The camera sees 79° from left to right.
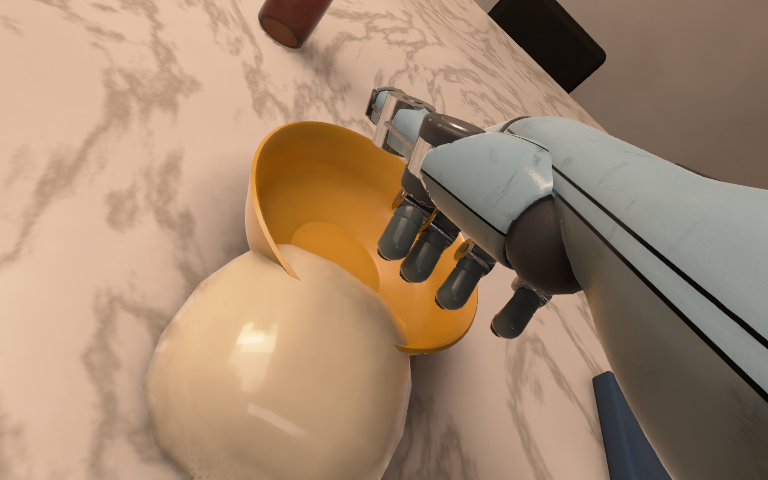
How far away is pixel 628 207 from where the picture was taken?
8.0 cm

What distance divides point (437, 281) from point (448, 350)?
5.5 centimetres

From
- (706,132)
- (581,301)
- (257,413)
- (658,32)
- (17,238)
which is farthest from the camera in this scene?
(706,132)

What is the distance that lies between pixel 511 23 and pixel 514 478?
1.514m

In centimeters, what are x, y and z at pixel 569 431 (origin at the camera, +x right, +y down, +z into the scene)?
(15.5, 16.0, 38.8)

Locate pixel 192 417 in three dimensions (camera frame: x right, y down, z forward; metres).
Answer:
(-0.075, 0.070, 0.183)

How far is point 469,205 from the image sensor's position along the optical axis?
4.63 inches

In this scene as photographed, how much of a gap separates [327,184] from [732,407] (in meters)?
0.306

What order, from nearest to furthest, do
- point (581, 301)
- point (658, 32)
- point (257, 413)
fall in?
point (257, 413), point (581, 301), point (658, 32)

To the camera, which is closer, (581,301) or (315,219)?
(315,219)

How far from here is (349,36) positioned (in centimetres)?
57.6

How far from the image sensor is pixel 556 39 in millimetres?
1516

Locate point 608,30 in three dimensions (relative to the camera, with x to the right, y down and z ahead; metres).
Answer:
(0.850, -0.793, 1.760)

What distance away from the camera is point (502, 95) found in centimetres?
87.4

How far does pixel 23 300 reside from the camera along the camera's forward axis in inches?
7.68

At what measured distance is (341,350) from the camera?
8.15 inches

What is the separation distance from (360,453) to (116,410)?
0.339 ft

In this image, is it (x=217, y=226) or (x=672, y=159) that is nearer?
(x=217, y=226)

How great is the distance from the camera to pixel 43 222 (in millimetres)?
218

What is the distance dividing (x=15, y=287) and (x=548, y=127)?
21.8 centimetres

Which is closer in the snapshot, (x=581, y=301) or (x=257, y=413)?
(x=257, y=413)

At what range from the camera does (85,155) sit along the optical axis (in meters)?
0.252

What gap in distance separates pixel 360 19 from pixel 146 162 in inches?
17.83
